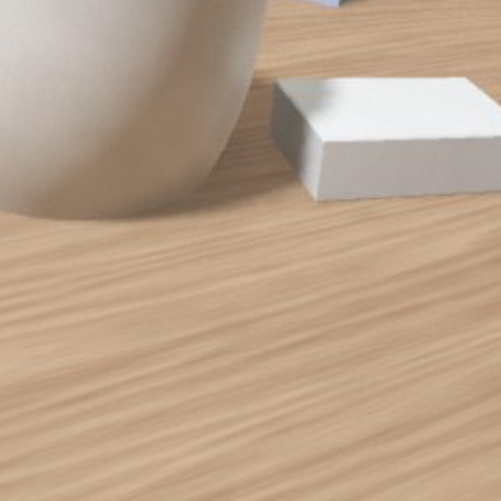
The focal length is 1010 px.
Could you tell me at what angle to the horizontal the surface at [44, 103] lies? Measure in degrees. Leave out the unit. 81
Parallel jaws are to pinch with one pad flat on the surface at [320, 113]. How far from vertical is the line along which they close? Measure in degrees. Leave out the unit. 1
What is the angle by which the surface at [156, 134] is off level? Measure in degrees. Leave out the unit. 77
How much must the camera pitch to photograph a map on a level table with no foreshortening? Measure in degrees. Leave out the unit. 60
